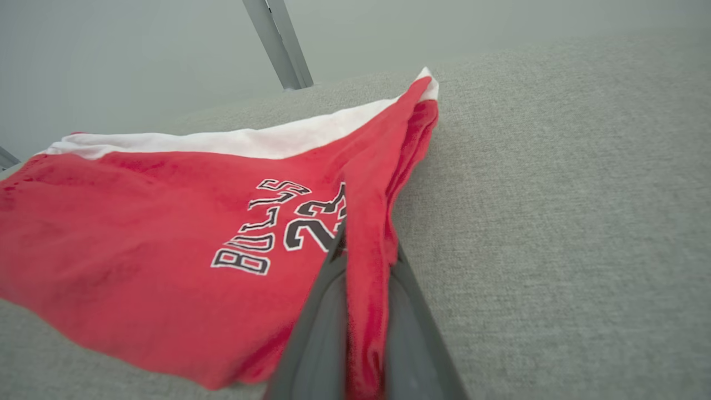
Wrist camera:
How far is the spot at pixel [447, 69] from where the picture was taken, in m? Answer: 0.247 m
Compute the depth difference, the spot at pixel [74, 145] minus the spot at pixel [649, 379]. In m, please. Answer: 0.137 m
distance camera the spot at pixel [123, 216]
In m, please. Answer: 0.154 m
Camera-to-spot at pixel [490, 74] range, in m? Answer: 0.221 m
